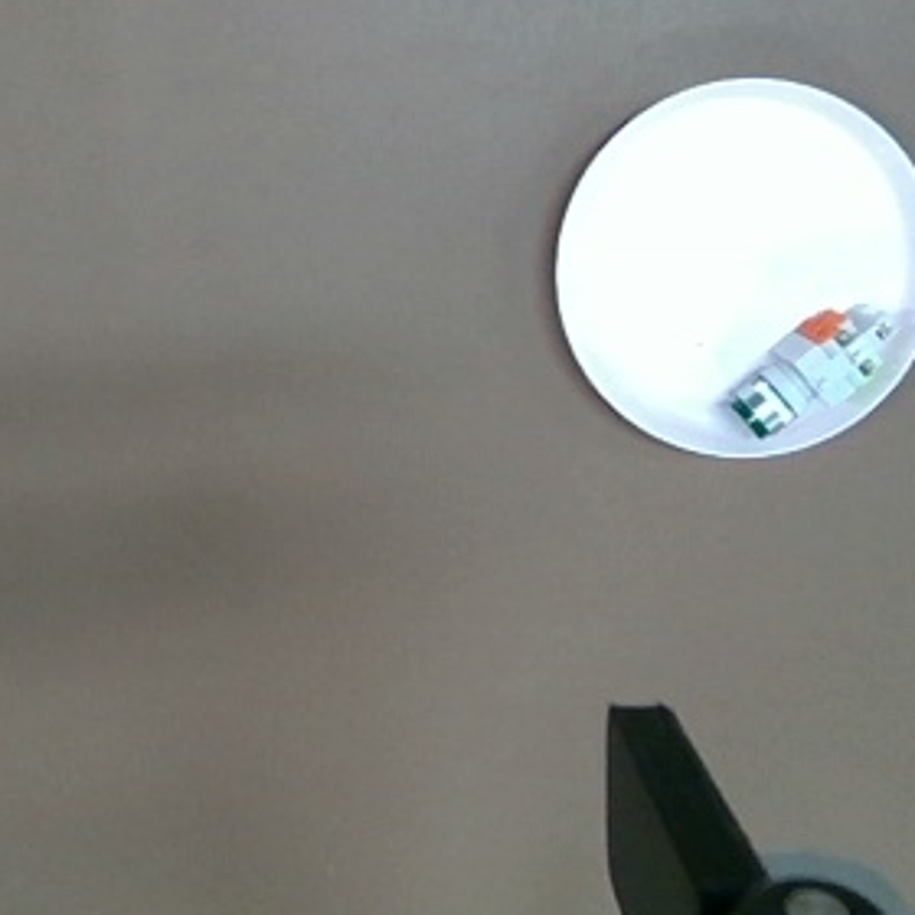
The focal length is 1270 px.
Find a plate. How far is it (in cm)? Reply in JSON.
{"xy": [749, 204], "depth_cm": 62.0}
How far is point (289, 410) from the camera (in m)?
0.64
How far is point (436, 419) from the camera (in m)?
0.64
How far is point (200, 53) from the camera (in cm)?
62.7
